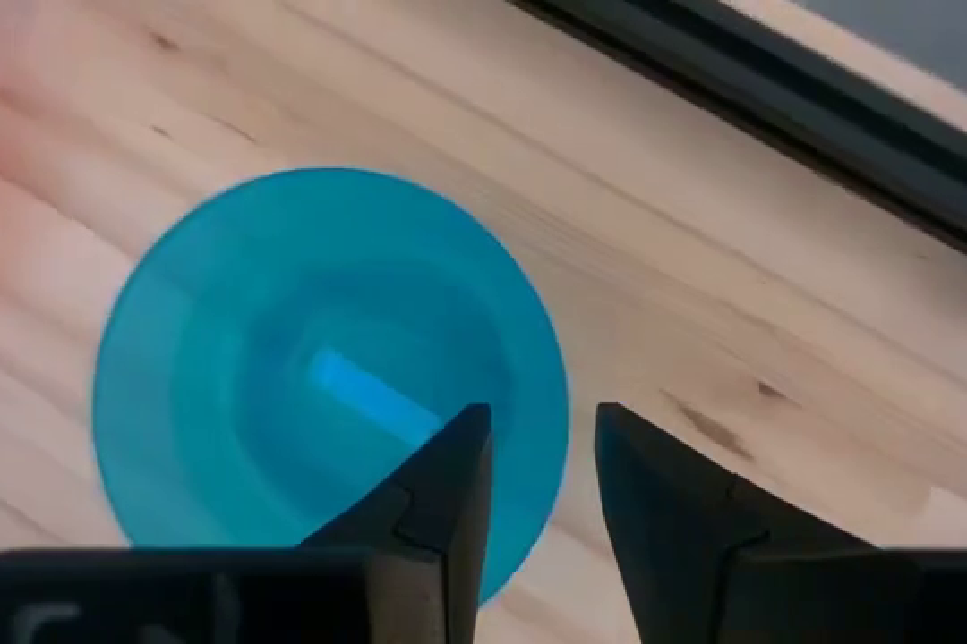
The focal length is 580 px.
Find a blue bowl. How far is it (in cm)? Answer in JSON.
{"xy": [328, 313], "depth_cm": 18.6}
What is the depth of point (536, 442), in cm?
17.4
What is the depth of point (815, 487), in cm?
17.5
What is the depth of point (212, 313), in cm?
18.9
